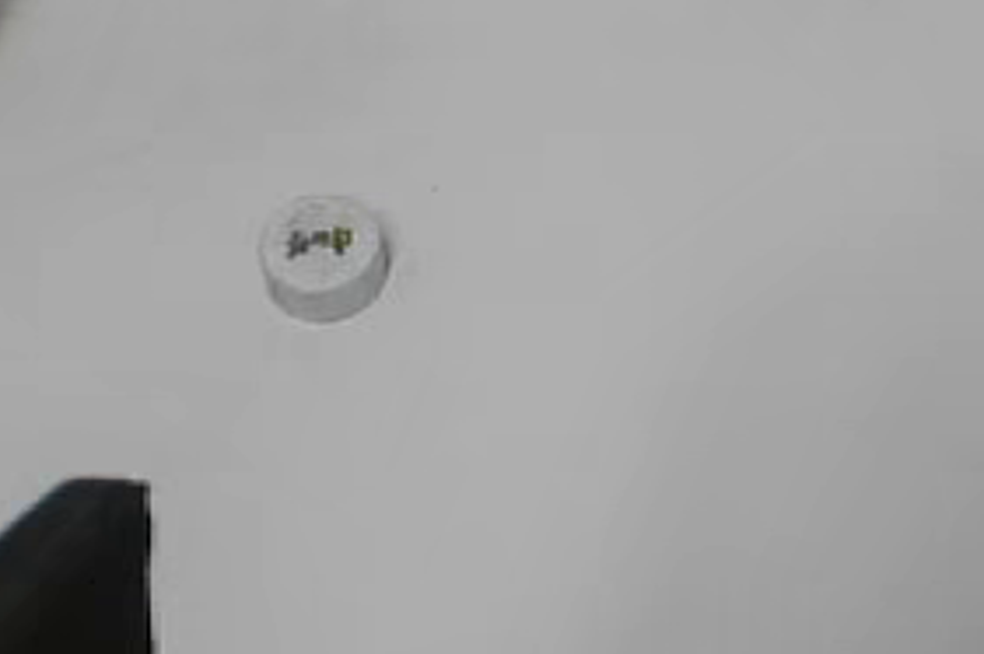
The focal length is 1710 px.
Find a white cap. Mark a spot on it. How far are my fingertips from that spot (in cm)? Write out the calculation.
Where the fingertips would meet: pixel (590, 600), depth ≈ 12.1 cm
White cap: pixel (323, 243), depth ≈ 40.5 cm
Forward = object depth − fingertip depth = 40.5 − 12.1 = 28.4 cm
Right of the fingertips ≈ -6.6 cm
Down from the fingertips ≈ -2.5 cm
Straight-line distance = √(forward² + right² + down²) = √(28.4² + (-6.6)² + (-2.5)²) = 29.3 cm
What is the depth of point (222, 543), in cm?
37.1
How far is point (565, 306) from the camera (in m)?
0.41
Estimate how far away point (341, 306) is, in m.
0.40
